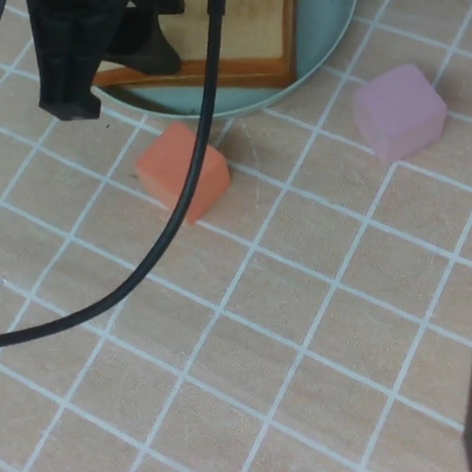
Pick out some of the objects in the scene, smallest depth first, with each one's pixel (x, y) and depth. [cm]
1. purple cube: [399, 113]; 42.2 cm
2. orange block: [162, 170]; 42.8 cm

